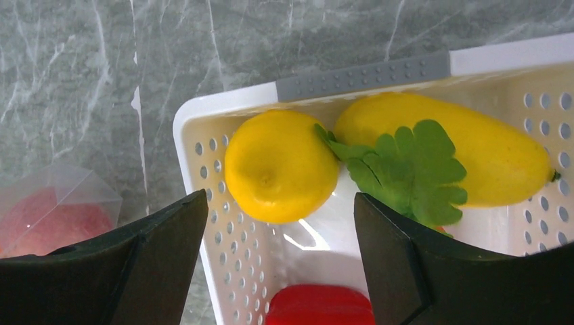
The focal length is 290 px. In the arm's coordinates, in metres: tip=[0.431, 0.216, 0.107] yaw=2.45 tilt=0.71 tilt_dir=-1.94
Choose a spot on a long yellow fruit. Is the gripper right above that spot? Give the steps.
Long yellow fruit: at (487, 152)
Where the gripper would land: (292, 186)
Offset right in the image ≈ 0.099 m
Offset up in the image ≈ 0.023 m
Image right, in the arm's axes = (cos(yaw), sin(yaw)) = (cos(2.45), sin(2.45)) = (-0.770, 0.638)
Image up, in the arm's axes = (-sin(yaw), cos(yaw)) = (-0.638, -0.770)
Move = offset right × image right + offset up × image up = 0.099 × (-0.770, 0.638) + 0.023 × (-0.638, -0.770) = (-0.091, 0.045) m
New position = tip + move = (0.431, 0.216) + (-0.091, 0.045) = (0.340, 0.261) m
Distance to move = √((-0.091)² + 0.045²) = 0.102 m
Lined up (within 0.02 m)? 0.102 ≥ 0.02, so no
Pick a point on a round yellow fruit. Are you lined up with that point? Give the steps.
Round yellow fruit: at (281, 166)
Where the gripper would land: (292, 186)
Offset right in the image ≈ -0.007 m
Offset up in the image ≈ 0.011 m
Image right, in the arm's axes = (cos(yaw), sin(yaw)) = (cos(2.45), sin(2.45)) = (-0.770, 0.638)
Image up, in the arm's axes = (-sin(yaw), cos(yaw)) = (-0.638, -0.770)
Move = offset right × image right + offset up × image up = -0.007 × (-0.770, 0.638) + 0.011 × (-0.638, -0.770) = (-0.002, -0.013) m
New position = tip + move = (0.431, 0.216) + (-0.002, -0.013) = (0.429, 0.203) m
Distance to move = √((-0.002)² + (-0.013)²) = 0.013 m
Lined up (within 0.02 m)? 0.013 < 0.02, so yes
